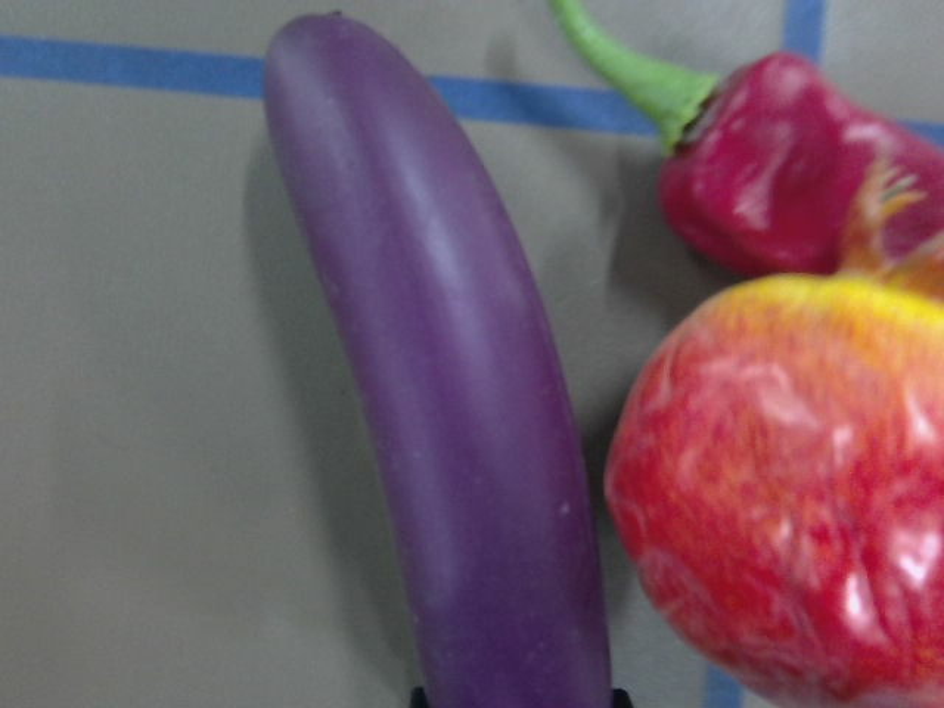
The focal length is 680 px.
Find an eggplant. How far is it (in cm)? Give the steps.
Pixel: (418, 254)
Endpoints: (359, 388), (551, 334)
Size in the image = √((551 − 359)² + (388 − 334)²) = 199 px
Real size ≈ 3.6 cm
Distance from the camera = focal length × real size ÷ size in the image = 680 × 3.6 ÷ 199 = 12.3 cm
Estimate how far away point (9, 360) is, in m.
0.168
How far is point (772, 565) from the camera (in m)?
0.095
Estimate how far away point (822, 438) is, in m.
0.095
